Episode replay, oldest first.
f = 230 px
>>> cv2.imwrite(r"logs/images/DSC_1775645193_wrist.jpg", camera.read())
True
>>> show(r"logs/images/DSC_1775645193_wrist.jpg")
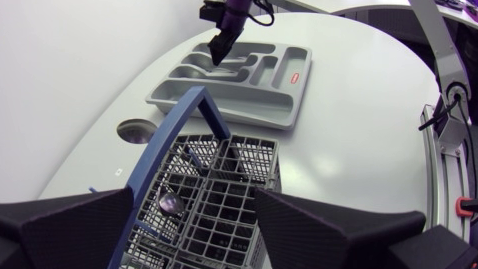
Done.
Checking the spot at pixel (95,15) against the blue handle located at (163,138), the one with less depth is the blue handle located at (163,138).
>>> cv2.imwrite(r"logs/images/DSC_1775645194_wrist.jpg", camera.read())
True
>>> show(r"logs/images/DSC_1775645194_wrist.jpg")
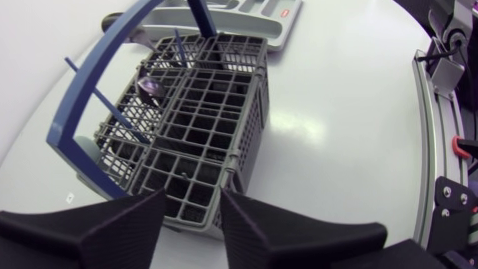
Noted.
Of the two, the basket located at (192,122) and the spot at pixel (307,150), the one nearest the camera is the basket located at (192,122).
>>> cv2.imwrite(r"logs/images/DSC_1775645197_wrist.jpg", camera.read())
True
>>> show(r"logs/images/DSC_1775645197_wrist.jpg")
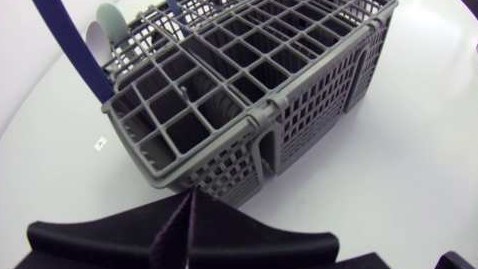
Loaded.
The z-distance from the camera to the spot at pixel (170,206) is 8.1 centimetres.
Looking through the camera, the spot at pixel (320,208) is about 18.3 centimetres away.
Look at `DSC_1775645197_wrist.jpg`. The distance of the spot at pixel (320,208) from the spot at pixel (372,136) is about 9.3 centimetres.
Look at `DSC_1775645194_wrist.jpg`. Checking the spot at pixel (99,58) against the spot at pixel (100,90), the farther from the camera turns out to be the spot at pixel (100,90).
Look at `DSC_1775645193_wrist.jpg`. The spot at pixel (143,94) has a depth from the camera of 65.7 centimetres.
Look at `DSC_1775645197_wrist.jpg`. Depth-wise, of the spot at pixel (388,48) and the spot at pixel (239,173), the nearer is the spot at pixel (239,173).
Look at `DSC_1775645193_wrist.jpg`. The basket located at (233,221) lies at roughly 22.1 centimetres from the camera.
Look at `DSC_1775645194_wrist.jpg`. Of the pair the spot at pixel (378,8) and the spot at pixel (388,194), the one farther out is the spot at pixel (378,8).
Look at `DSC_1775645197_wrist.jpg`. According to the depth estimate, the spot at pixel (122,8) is 45.7 centimetres from the camera.
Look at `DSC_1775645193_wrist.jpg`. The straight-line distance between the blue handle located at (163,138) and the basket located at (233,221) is 11.3 centimetres.
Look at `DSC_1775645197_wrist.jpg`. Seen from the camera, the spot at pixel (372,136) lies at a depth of 20.6 centimetres.
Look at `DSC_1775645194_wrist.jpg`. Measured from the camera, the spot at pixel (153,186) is 17.6 centimetres away.
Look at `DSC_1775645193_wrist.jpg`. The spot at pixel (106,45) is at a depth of 63.1 centimetres.
